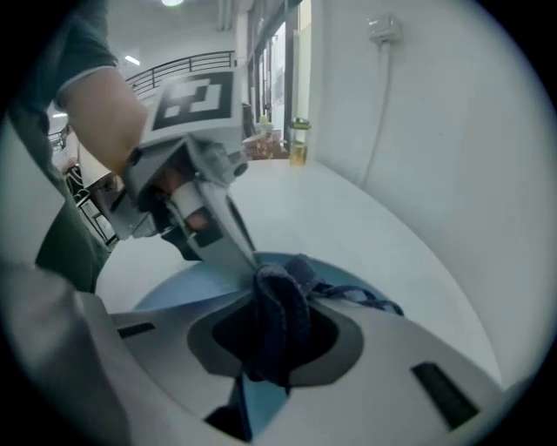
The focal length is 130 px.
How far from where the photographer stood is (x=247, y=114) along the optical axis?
87.24 inches

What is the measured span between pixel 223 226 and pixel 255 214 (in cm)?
18.5

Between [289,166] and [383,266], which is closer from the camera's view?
[383,266]

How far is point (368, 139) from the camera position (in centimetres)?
31.4

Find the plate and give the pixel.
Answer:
(178,286)

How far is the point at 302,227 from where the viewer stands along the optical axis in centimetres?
23.6

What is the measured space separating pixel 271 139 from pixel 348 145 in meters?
0.338

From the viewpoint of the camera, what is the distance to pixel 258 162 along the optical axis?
53.4 centimetres

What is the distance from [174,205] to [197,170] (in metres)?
0.034

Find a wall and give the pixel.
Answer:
(435,131)

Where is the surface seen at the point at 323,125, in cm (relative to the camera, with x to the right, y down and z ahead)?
(18.0, -41.3, 45.9)

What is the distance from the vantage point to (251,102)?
2.243 m

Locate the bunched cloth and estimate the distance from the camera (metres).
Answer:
(276, 319), 0.086 metres

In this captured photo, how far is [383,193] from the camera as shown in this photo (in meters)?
0.323

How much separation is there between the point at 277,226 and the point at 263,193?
0.125m

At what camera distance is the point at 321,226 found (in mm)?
238

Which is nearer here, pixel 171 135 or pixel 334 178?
pixel 171 135

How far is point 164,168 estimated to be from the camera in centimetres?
6.5

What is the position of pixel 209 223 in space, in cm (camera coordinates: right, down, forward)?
(-4.9, 0.0, 8.4)

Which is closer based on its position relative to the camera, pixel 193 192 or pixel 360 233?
pixel 193 192
